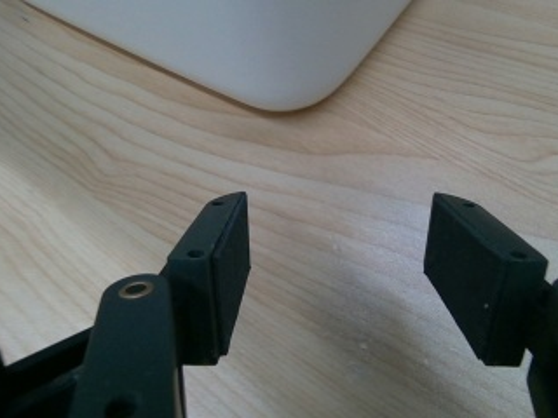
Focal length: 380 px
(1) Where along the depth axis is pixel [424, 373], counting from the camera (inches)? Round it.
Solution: 5 in
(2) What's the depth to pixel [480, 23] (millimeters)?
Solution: 187 mm
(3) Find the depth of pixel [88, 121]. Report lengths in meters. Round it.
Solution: 0.20 m
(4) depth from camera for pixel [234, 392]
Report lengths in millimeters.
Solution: 126 mm
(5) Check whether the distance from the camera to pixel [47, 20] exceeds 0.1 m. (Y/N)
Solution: Y
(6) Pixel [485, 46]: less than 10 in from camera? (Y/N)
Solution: Y
